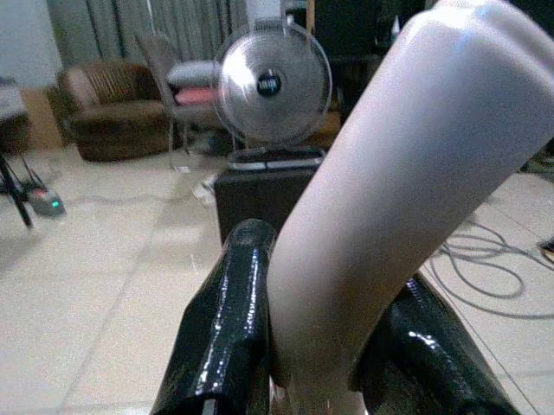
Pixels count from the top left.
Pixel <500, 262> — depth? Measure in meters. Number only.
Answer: 1.126
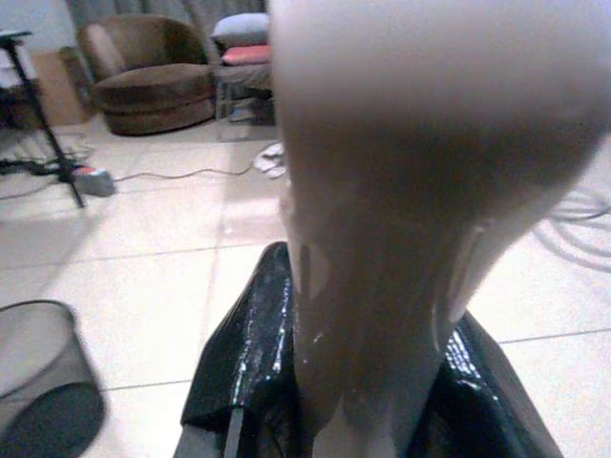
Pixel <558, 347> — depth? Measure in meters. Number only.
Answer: 0.854
